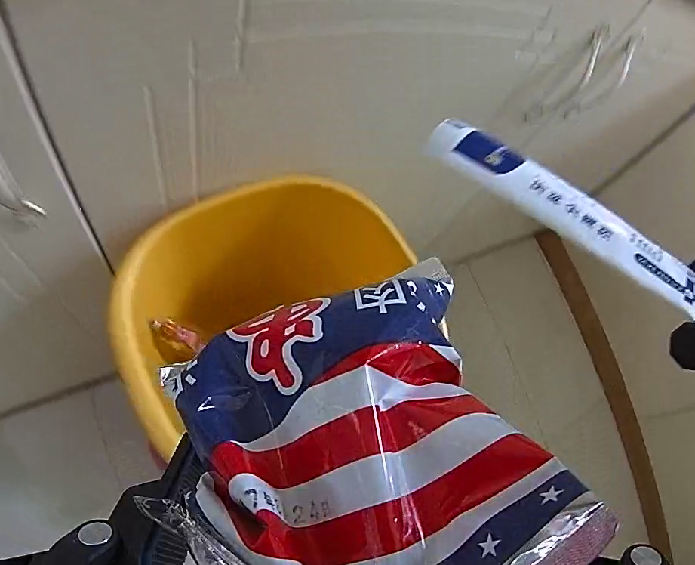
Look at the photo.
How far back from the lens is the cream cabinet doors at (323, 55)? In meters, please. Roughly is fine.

0.24 m

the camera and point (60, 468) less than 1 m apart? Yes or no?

yes

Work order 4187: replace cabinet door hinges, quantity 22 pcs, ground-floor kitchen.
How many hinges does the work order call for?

22 pcs

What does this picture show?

A gripper holds a shiny red, white and blue package over a yellow bin in front of pale cabinets.

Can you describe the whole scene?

A crinkled package with stripes and stars is held above a yellow bin that has a small wrapper-like item inside. Behind it are pale cabinet doors with metal handles, and the floor is light-coloured tile. A white tube-shaped object with a dark blue label and printed characters is at the right.

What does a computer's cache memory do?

It keeps frequently used data close to the processor so it can be reached quickly.

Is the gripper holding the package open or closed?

Closed around the package

